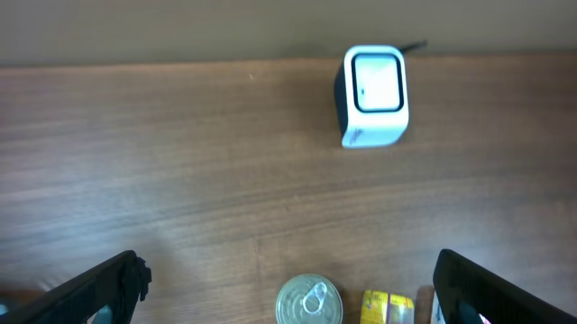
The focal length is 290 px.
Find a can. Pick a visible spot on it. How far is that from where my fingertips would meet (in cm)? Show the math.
Where the fingertips would meet: at (286, 266), depth: about 9.5 cm
Can: at (309, 302), depth: about 32.7 cm
Ahead = object depth - fingertip depth = 32.7 - 9.5 = 23.2 cm
Right of the fingertips: about 2.4 cm
Down from the fingertips: about 12.4 cm
Distance = sqrt(ahead^2 + right^2 + down^2) = sqrt(23.2^2 + 2.4^2 + 12.4^2) = 26.4 cm
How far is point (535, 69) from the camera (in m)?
0.553
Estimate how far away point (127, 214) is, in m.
0.367
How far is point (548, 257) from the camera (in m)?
0.419
